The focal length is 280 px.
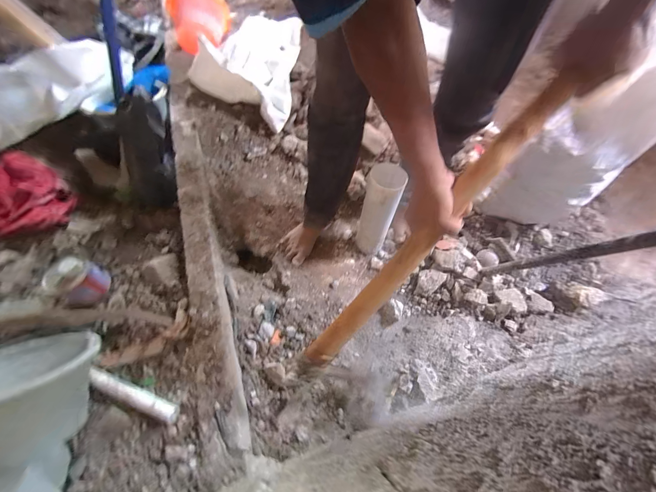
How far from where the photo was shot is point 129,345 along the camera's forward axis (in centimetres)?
67.9

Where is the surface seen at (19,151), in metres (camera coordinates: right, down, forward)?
(-0.972, -0.297, 0.889)

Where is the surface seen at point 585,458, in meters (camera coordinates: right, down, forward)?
(0.193, 0.159, 0.211)

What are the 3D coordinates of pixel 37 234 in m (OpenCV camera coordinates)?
(-0.808, -0.031, 0.785)

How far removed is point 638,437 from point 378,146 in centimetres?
95.9

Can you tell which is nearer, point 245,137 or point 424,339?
point 424,339

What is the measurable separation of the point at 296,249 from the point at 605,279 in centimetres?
96.6

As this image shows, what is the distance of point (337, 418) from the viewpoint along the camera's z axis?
0.68m

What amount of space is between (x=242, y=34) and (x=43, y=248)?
105.4cm

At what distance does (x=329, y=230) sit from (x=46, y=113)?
3.431 feet

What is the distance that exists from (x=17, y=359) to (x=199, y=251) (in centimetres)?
41.0

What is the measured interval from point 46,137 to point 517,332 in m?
1.60

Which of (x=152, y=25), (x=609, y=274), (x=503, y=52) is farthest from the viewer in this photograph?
(x=152, y=25)

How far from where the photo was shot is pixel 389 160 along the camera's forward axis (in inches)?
40.21

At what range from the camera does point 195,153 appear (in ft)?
3.08

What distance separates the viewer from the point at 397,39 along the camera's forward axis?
352 mm

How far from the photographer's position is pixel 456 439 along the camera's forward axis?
340 millimetres

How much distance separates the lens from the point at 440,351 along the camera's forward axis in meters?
0.78

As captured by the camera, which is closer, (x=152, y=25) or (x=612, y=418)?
(x=612, y=418)

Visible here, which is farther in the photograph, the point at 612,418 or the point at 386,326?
the point at 386,326

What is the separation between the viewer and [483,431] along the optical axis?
34.1cm

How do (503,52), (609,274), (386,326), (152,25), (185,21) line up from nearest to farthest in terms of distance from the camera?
(503,52) → (386,326) → (609,274) → (185,21) → (152,25)

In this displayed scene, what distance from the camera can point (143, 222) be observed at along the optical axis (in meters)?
0.86
